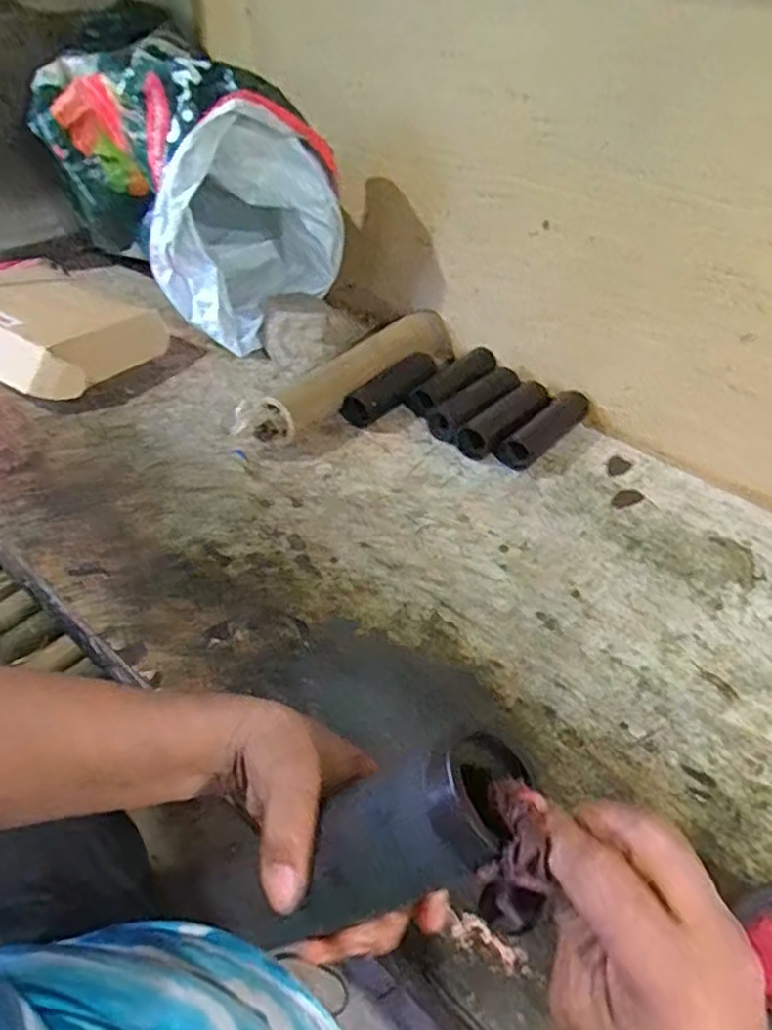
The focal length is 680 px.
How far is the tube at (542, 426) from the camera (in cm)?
100.5
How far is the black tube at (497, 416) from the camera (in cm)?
102.2
